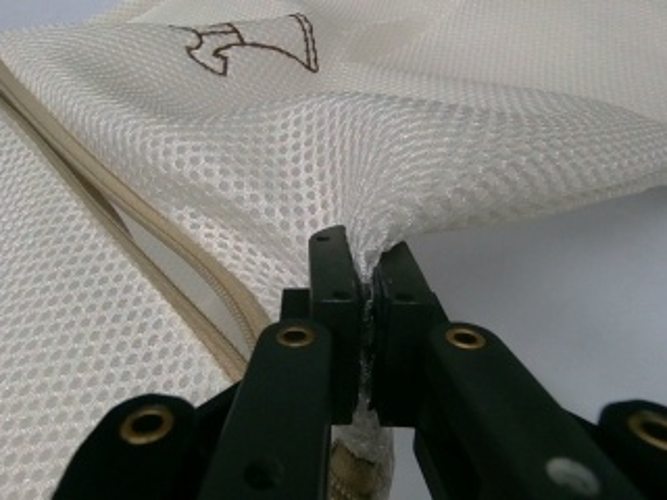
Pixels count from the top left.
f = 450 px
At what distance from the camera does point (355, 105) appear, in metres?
0.143
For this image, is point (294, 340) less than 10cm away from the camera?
Yes
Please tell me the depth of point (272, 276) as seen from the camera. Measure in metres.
0.118
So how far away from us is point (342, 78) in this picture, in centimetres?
27.1
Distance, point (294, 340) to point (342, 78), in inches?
9.1
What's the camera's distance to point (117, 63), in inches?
7.8
